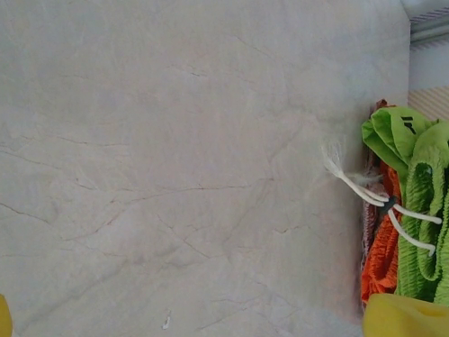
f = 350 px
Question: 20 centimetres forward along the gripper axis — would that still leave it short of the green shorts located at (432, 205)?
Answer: Yes

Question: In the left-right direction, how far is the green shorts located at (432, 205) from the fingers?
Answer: Right: 27.7 centimetres

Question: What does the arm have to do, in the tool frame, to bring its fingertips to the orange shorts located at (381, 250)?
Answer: Right: 24.0 centimetres; down: 19.3 centimetres; forward: 27.7 centimetres

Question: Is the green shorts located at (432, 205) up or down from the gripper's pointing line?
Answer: Down

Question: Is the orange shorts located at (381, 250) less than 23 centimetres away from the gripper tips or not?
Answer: No

